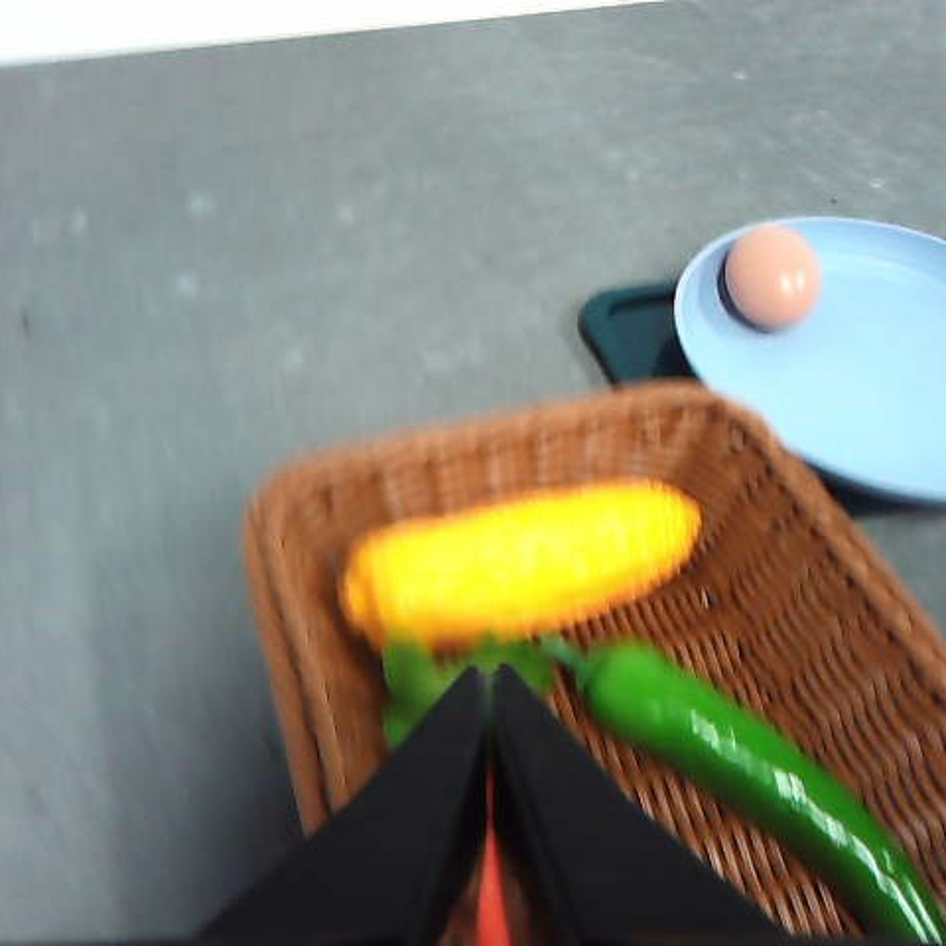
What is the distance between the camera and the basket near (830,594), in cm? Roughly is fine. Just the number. 31
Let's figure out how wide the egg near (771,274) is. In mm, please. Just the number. 49
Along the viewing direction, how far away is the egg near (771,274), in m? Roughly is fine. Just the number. 0.45
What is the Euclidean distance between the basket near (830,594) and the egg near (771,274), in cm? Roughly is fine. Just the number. 20
